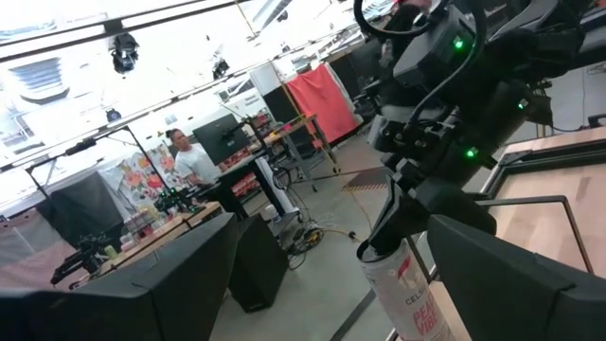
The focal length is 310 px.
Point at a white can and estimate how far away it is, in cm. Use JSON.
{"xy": [402, 285], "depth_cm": 33.3}
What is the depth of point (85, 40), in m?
2.40
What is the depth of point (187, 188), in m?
3.19
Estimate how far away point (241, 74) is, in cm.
506.3
